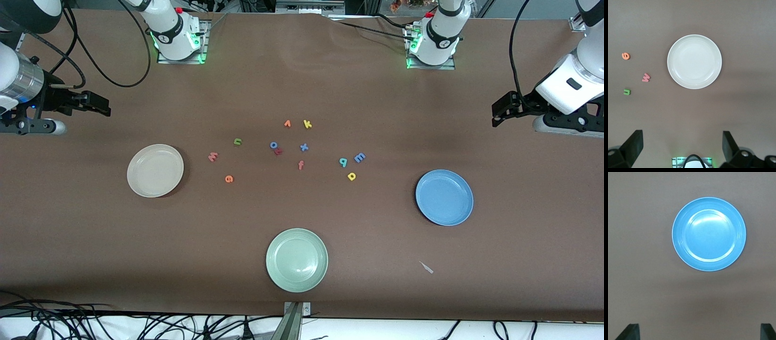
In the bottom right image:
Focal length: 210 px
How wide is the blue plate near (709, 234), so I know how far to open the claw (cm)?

19.8

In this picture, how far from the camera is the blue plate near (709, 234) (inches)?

22.1

